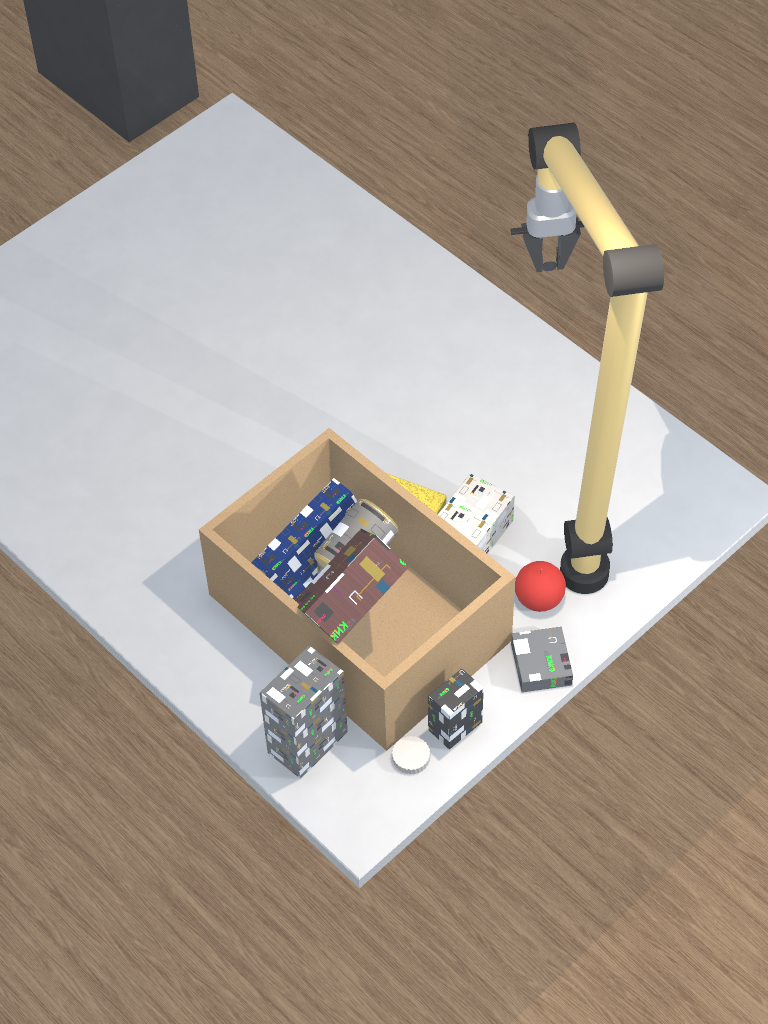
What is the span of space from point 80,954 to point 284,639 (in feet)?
3.383

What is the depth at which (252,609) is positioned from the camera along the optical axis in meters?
2.980

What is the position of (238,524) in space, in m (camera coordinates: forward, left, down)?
(2.992, 0.213, 0.018)

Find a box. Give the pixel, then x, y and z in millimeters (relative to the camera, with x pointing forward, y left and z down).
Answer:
[455,708], at (2846, -99, 273)

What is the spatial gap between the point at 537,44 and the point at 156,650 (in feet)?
8.354

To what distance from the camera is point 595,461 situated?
278.6 centimetres

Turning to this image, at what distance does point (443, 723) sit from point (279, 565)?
12.81 inches

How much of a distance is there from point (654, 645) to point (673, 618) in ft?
0.248

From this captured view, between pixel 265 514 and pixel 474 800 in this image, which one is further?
pixel 474 800

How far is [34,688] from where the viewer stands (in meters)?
4.009

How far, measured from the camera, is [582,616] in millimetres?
3046

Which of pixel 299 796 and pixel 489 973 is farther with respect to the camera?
pixel 489 973

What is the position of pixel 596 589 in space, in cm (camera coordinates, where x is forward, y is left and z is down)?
(306.1, -31.8, 11.6)

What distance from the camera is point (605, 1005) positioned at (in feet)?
11.831

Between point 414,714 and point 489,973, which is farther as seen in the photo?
point 489,973

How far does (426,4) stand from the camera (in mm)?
5153

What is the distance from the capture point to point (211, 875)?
3.768 meters

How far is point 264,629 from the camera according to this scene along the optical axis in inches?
117.87
